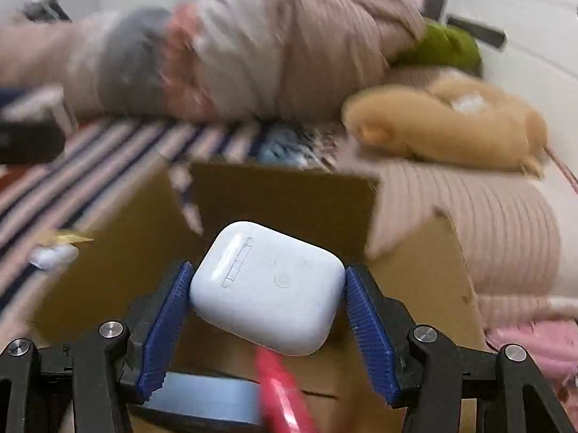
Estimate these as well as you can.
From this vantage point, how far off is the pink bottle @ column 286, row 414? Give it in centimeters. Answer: Approximately 19 centimeters.
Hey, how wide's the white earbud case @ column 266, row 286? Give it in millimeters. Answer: My estimate is 49 millimeters.
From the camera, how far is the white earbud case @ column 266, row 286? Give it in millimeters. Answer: Somewhere near 105 millimeters.
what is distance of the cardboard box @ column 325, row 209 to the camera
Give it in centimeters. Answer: It's 21 centimeters away.
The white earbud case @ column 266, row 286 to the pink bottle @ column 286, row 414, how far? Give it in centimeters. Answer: I get 16 centimeters.
